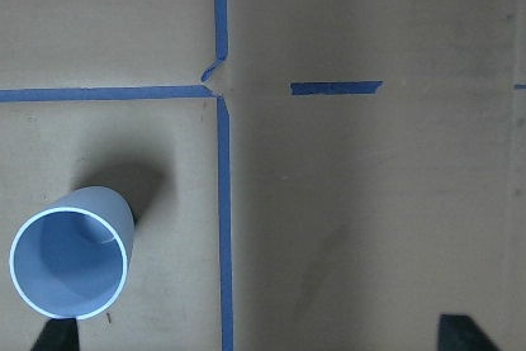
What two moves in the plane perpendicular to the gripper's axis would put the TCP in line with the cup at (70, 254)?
0.130 meters to the left, then 0.090 meters down.
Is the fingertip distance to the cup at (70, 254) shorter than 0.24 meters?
No.
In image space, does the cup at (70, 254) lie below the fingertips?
No.
